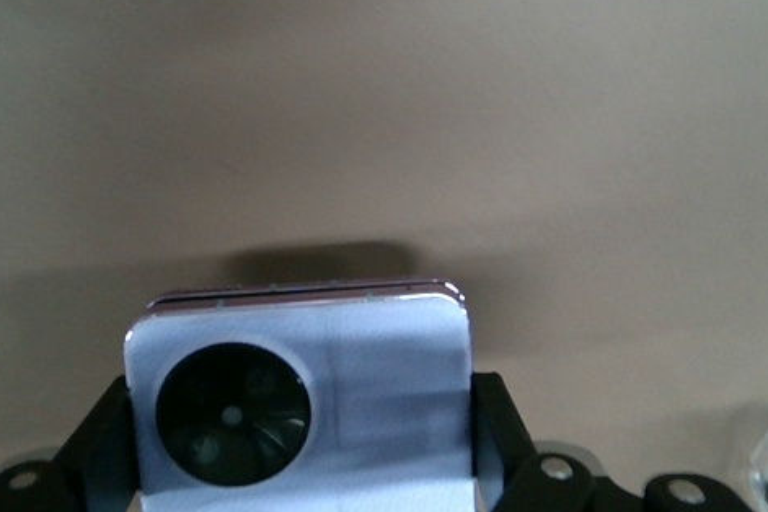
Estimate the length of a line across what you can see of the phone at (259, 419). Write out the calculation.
Real size ≈ 7.2 cm
Endpoints: (136, 422), (468, 414)
Size in the image = √((468 - 136)² + (422 - 414)²) = 332 px
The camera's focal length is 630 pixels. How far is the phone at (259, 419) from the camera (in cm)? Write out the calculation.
Depth = focal length · real size / size in the image = 630 · 7.2 / 332 = 13.7 cm
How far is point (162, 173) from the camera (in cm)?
14.9
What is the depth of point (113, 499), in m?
0.127
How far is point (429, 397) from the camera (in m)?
0.136
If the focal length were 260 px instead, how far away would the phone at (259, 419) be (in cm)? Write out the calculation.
Depth = focal length · real size / size in the image = 260 · 7.2 / 332 = 5.6 cm
